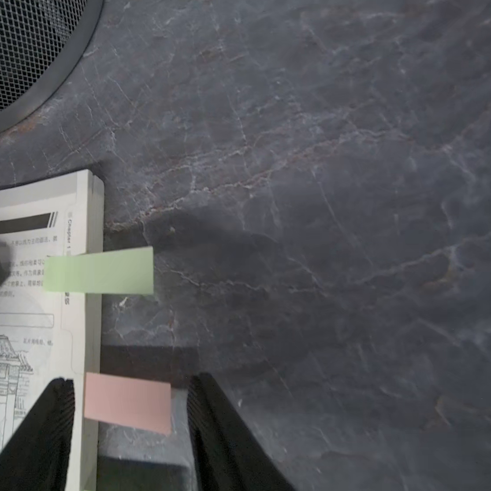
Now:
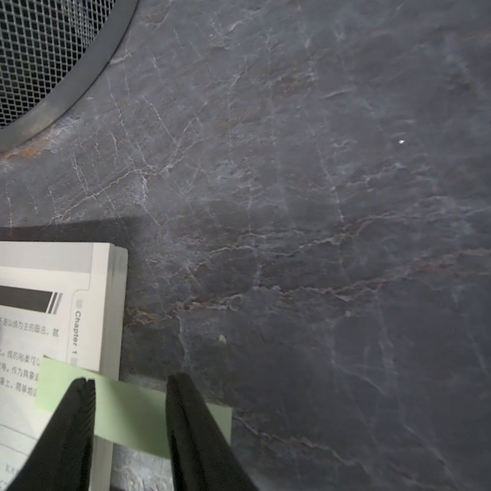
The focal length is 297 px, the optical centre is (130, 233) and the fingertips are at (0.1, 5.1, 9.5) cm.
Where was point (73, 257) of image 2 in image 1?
[63, 185]
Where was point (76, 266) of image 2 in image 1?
[66, 190]
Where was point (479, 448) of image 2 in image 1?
[331, 260]
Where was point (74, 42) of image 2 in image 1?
[55, 40]
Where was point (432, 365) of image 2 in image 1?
[302, 217]
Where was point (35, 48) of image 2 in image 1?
[27, 43]
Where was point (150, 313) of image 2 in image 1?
[122, 223]
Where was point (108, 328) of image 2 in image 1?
[91, 227]
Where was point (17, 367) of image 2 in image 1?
[28, 270]
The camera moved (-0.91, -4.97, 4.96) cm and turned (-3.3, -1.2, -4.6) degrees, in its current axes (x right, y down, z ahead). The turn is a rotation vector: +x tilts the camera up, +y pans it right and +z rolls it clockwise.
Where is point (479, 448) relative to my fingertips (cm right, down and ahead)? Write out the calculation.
In image 1: (331, 260)
Lens distortion: small
Without the rotation = (331, 260) rotated by (3.3, 1.2, 4.6) degrees = (337, 260)
Shift in y = 260 - 448 = -188 px
Pixels from centre = 260 - 233 = 27 px
Depth = (focal length × move down - pixels from centre × move ahead) / shift = (297 × (-4.97) - 27 × 4.96) / (-188) = (-1476.09 - 133.92) / (-188) = -1610.01 / (-188) = 8.6 cm
Right of the camera ≈ 10.1 cm
Down from the camera ≈ 5.8 cm
Offset = (right, down, depth) - fingertips = (10.1, 5.8, 8.6) - (0.1, 5.1, 9.5) = (10.0, 0.7, -0.9) cm
Would the fingertips close on that exact spot? no
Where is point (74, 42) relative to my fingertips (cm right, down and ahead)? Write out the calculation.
In image 1: (55, 40)
Lens distortion: small, but non-square pixels can throw off triangulation
Estimated depth ≈ 14.5 cm
Right of the camera ≈ -2.8 cm
Down from the camera ≈ -8.7 cm
Offset = (right, down, depth) - fingertips = (-2.8, -8.7, 14.5) - (0.1, 5.1, 9.5) = (-2.9, -13.8, 5.0) cm
Would the fingertips close on that exact spot? no
